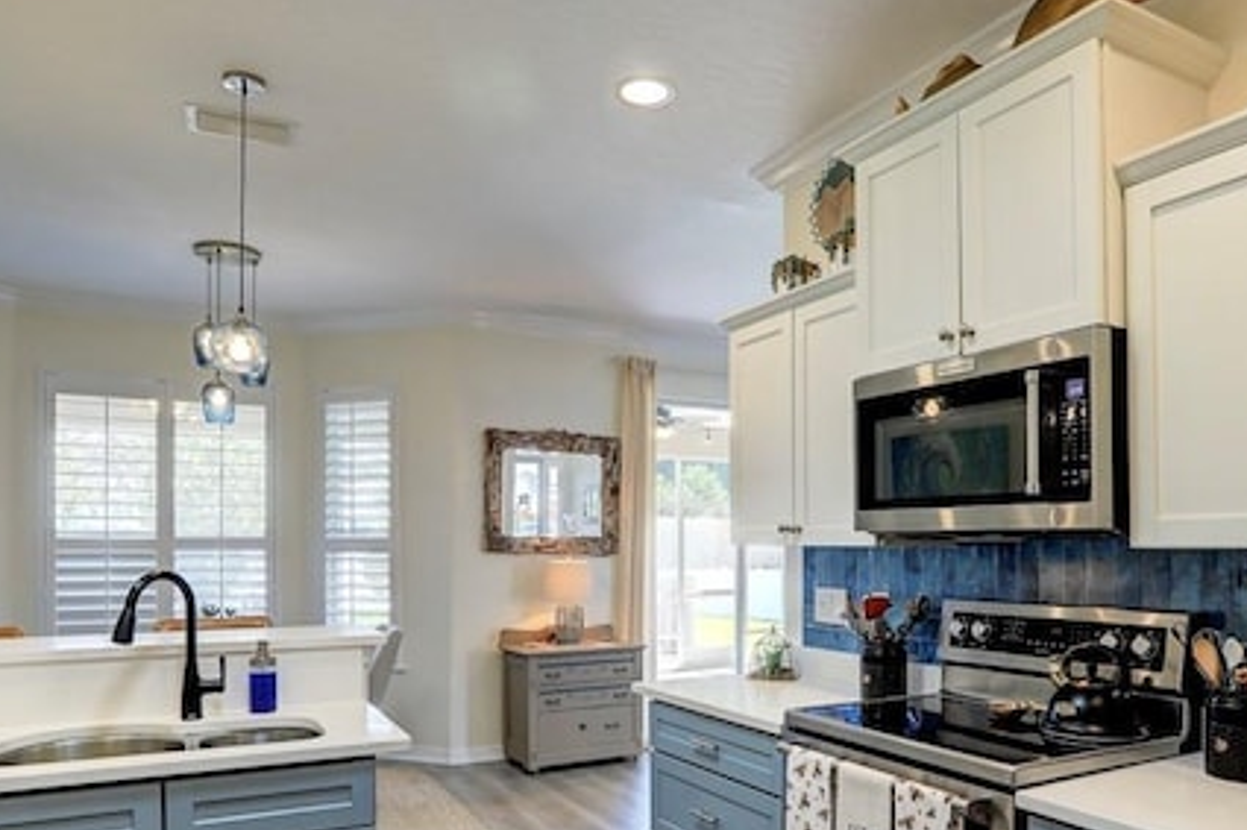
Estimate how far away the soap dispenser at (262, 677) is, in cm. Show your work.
Endpoints: (262, 639), (262, 715)
Physical span ~ 20.9 cm
Span in pixels = 715 - 639 = 76 px
Focal length ~ 940 px
Distance from the camera = focal length * physical span / span in pixels = 940 * 20.9 / 76 = 258.5 cm
